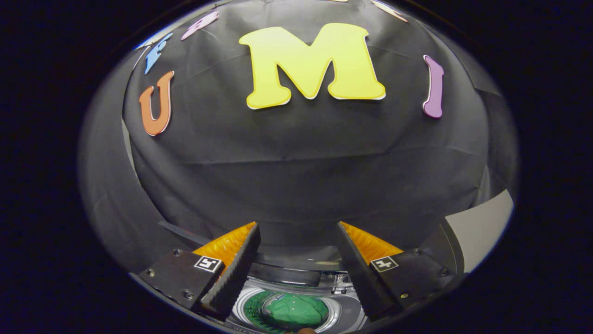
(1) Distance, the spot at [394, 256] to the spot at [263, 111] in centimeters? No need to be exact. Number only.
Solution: 41
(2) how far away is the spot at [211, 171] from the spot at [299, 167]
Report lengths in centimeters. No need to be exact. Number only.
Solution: 32
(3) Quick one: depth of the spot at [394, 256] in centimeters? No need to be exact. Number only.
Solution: 7
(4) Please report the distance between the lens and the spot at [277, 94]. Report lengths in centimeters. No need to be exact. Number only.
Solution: 33
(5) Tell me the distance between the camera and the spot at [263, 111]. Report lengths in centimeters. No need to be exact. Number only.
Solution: 35
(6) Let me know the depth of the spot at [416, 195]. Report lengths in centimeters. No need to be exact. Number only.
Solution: 42
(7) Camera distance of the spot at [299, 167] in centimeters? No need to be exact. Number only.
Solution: 43
